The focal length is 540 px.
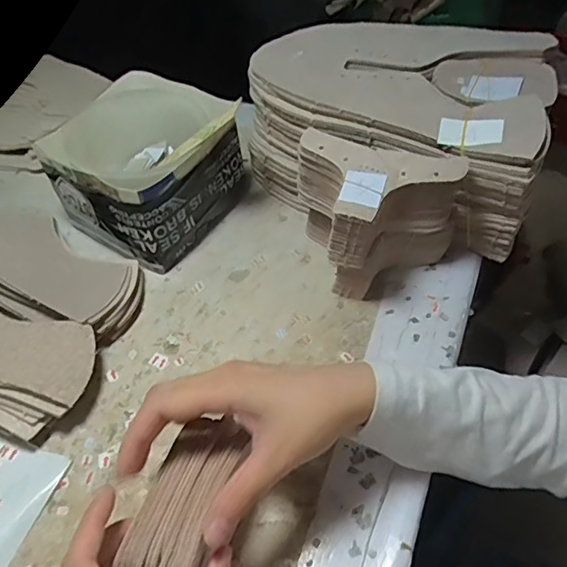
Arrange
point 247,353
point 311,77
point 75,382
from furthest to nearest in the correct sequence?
point 311,77
point 247,353
point 75,382

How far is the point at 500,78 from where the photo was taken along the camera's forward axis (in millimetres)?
435

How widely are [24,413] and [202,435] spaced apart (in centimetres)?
14.3

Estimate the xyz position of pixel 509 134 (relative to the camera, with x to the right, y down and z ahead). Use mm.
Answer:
(163, -107, 388)

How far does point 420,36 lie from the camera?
501 millimetres

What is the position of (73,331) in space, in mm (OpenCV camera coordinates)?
(-159, 36, 406)

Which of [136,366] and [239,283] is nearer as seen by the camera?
[136,366]

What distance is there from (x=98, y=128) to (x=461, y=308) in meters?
0.365

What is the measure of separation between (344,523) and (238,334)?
0.547ft

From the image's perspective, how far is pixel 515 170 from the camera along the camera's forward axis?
0.381m

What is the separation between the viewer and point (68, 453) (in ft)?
1.258

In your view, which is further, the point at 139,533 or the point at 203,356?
the point at 203,356

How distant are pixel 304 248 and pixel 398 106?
0.145 metres

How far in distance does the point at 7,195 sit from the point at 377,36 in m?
0.416

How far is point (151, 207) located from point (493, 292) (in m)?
0.615

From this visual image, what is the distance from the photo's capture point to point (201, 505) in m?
0.289

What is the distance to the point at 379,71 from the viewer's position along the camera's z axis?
46.2cm

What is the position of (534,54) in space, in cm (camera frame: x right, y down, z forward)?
(21.0, -19.2, 45.0)

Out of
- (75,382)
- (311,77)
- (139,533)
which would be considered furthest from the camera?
(311,77)

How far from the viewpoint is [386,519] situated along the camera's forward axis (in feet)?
1.105

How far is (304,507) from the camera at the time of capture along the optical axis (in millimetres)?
346

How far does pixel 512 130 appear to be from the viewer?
38.9 cm

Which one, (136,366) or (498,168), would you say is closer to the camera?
(498,168)
